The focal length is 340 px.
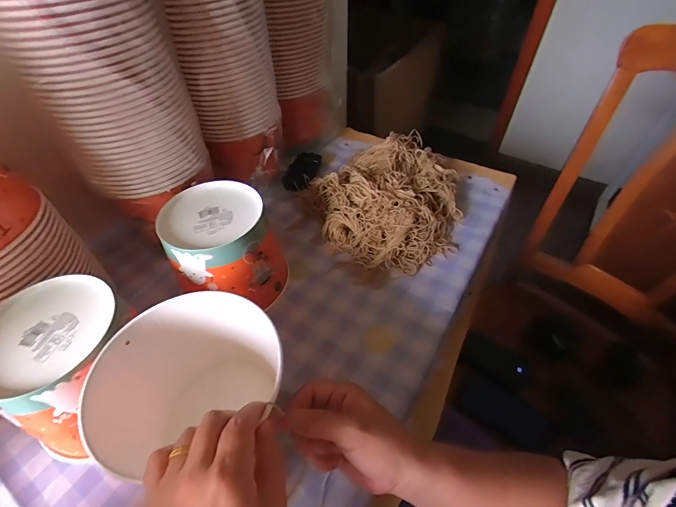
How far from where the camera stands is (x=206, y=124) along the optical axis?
52.0 centimetres

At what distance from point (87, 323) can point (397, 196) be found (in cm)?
44.5

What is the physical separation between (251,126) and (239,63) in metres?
0.094

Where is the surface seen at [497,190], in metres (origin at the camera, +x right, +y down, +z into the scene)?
(0.306, -0.120, 0.658)

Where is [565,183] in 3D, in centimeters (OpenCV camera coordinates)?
(46.5, -14.4, 70.5)

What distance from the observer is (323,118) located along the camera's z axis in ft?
2.407

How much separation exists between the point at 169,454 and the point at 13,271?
0.303m

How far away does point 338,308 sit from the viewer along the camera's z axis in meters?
0.482

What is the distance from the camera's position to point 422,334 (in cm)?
45.4

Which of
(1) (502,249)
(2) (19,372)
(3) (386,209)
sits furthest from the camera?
(1) (502,249)

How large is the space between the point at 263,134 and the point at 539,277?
73.3 cm

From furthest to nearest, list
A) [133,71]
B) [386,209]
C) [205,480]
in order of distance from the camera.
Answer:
[386,209]
[133,71]
[205,480]

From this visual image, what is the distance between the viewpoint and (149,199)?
457 millimetres

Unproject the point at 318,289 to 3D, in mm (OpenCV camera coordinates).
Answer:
(-29, 54, 506)

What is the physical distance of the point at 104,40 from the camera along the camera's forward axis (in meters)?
0.329

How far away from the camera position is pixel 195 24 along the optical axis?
421 millimetres

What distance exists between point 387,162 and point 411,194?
0.097 meters

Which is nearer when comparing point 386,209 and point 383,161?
point 386,209

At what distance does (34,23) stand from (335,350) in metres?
0.451

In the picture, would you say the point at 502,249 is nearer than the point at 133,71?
No

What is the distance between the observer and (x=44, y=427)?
0.315m

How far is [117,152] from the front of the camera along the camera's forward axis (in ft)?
1.309

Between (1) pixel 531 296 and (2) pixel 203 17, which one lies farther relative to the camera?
(1) pixel 531 296
